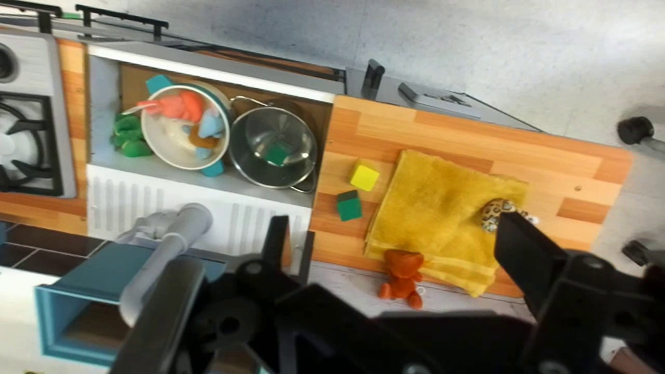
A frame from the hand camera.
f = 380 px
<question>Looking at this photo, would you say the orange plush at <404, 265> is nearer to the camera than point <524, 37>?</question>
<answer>Yes</answer>
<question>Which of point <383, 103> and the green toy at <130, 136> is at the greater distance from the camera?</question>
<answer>The green toy at <130, 136></answer>
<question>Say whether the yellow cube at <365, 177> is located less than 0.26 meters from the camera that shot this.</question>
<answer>No</answer>
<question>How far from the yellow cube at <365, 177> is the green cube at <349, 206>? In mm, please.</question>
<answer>49 millimeters</answer>
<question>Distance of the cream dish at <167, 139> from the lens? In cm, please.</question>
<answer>59.2 centimeters</answer>
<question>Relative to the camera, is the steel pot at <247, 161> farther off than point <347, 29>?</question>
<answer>No</answer>
